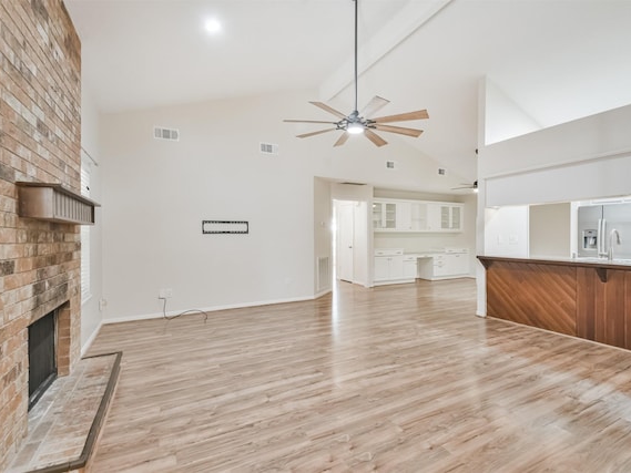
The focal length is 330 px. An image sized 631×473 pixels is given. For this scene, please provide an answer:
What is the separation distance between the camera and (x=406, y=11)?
4.09 m

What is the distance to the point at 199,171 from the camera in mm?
5525

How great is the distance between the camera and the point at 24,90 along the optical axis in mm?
2034

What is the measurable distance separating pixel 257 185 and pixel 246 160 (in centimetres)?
48

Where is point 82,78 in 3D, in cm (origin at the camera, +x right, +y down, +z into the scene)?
(-259, -177, 381)

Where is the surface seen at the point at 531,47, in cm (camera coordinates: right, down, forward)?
(278, -244, 410)

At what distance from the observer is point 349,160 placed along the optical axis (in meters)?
6.91

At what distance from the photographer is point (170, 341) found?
162 inches

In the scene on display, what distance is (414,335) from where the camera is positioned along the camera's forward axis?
4.14 meters

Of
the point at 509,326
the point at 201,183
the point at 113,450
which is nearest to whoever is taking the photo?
the point at 113,450

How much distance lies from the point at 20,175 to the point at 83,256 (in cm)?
237

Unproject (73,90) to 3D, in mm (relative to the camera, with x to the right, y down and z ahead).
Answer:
(-2170, -1319, 3080)

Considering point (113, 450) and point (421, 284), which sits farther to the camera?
point (421, 284)

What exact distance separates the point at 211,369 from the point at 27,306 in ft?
5.44

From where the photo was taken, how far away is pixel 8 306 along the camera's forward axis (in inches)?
70.7

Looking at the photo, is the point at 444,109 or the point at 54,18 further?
the point at 444,109

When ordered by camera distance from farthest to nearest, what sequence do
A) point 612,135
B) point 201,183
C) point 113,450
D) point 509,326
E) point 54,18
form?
point 201,183
point 509,326
point 612,135
point 54,18
point 113,450

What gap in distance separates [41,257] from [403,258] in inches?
294

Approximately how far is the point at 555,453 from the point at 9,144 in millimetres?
3515

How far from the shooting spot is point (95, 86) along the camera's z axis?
4.06 m

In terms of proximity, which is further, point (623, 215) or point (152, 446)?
point (623, 215)

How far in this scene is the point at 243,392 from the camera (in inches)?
108

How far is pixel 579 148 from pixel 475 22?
1.97 metres
